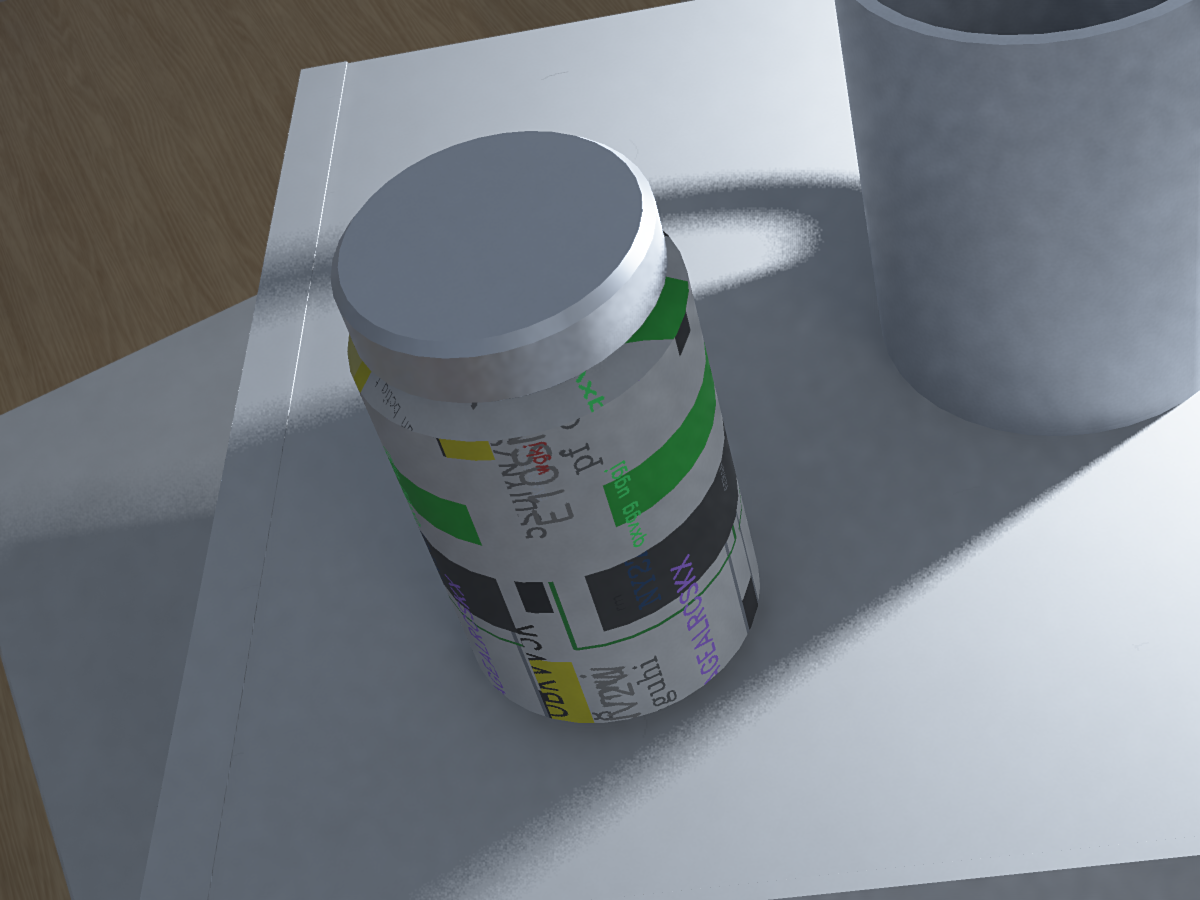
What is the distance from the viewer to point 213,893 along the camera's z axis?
1.259 feet

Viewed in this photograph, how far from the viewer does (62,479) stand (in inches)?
46.40

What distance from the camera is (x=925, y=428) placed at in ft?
1.407

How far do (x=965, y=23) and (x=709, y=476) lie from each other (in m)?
0.144

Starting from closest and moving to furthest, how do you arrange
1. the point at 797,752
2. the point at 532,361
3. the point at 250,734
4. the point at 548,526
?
the point at 532,361, the point at 548,526, the point at 797,752, the point at 250,734

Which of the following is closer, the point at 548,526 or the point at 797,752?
the point at 548,526

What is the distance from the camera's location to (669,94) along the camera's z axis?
537mm

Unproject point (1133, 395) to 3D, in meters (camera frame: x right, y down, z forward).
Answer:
(0.118, -0.012, 0.410)

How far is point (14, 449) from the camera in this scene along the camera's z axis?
3.964 ft

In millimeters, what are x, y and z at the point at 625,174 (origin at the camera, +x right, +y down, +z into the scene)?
(5, -50, 333)

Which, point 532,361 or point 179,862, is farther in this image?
point 179,862

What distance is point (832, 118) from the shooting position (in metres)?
0.514

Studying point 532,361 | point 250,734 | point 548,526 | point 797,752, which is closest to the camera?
point 532,361

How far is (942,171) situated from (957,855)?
0.136 metres

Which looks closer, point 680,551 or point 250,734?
point 680,551

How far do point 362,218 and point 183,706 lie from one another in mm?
138

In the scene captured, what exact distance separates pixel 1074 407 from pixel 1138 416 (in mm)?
16

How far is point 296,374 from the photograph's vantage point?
48.9 cm

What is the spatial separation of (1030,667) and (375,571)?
0.153 m

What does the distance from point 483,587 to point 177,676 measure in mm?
727

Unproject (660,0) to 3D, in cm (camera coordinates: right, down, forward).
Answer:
(8.8, -65.3, 268.6)

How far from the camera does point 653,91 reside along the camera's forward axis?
0.540m

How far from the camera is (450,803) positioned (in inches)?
15.21
